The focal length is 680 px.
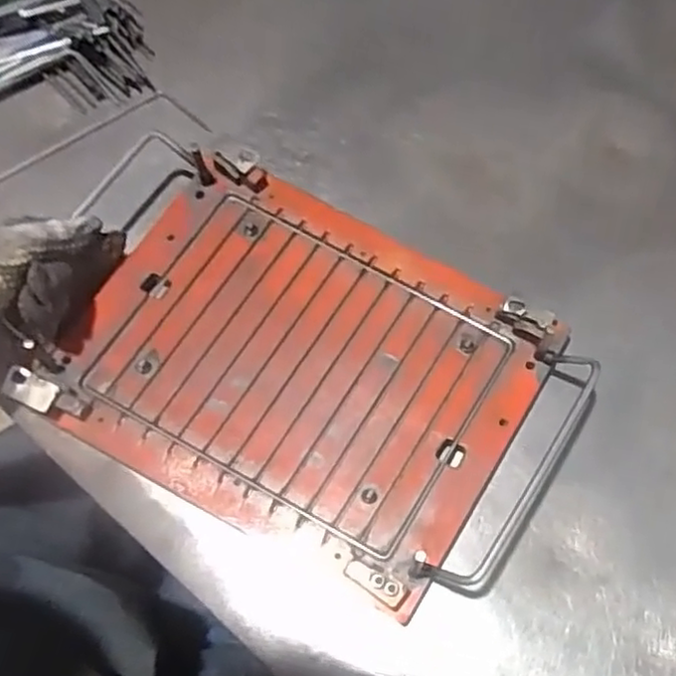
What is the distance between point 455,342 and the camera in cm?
49.7

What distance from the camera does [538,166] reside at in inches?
23.32

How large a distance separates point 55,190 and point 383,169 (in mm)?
253

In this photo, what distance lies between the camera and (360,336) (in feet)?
1.652

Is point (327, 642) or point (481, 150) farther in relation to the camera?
point (481, 150)

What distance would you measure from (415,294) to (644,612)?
0.902 feet

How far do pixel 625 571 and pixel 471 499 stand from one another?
114 millimetres

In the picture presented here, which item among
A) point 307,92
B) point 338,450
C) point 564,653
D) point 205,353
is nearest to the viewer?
point 564,653

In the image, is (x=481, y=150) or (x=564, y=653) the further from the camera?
(x=481, y=150)

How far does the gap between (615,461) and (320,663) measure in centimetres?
24.4

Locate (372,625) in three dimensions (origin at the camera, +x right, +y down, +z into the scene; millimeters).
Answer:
(22, 185, 412)

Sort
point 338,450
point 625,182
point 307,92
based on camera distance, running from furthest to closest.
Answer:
point 307,92 > point 625,182 > point 338,450

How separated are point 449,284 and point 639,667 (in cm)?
29.7

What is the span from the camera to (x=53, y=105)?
2.083ft

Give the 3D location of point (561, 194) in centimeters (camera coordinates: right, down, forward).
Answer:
(18.3, -10.9, 57.9)

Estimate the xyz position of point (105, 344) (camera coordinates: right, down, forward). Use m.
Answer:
(-0.159, 0.011, 0.512)

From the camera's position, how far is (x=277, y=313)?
1.696 ft

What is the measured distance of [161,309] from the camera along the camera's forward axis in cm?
52.5

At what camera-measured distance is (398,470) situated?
0.451 m

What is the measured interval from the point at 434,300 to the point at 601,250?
0.482 ft

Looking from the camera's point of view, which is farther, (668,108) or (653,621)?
(668,108)

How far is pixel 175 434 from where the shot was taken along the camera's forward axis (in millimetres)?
475

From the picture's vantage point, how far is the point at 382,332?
50.4 cm
